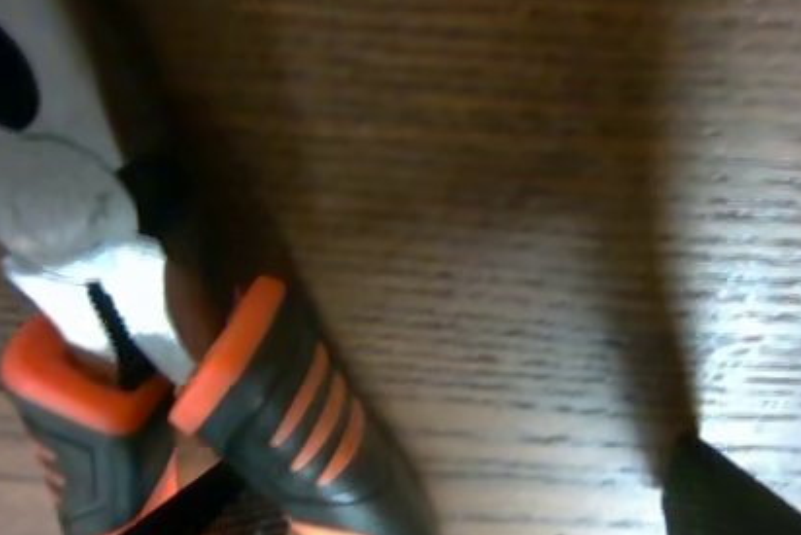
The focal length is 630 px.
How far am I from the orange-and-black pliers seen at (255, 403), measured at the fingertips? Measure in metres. Roughly 0.038m
